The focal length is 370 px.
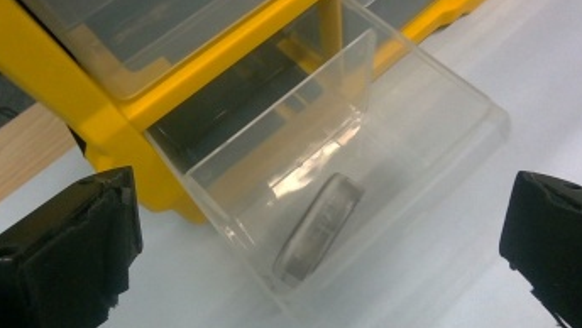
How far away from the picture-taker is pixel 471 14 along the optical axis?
0.985ft

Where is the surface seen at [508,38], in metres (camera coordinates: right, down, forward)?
(0.168, -0.097, 0.285)

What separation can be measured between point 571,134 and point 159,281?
0.952ft

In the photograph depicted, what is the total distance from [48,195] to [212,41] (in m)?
0.213

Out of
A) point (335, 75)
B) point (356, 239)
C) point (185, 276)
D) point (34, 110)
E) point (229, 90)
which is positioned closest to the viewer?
point (356, 239)

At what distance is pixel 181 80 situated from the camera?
6.15 inches

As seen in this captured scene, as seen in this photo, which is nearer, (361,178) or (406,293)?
(406,293)

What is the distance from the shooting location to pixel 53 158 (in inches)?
12.36

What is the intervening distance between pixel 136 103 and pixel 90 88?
1.00 inches

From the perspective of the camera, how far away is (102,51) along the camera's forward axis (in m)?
0.162

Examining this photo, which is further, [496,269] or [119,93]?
[496,269]

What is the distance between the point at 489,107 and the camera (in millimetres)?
147

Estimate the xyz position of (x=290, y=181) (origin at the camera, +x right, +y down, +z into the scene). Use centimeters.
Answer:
(-0.1, 1.2, 25.7)

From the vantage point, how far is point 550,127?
0.816ft

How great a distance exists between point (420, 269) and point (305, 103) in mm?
124

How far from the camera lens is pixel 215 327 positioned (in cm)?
22.4

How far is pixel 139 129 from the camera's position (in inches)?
6.10
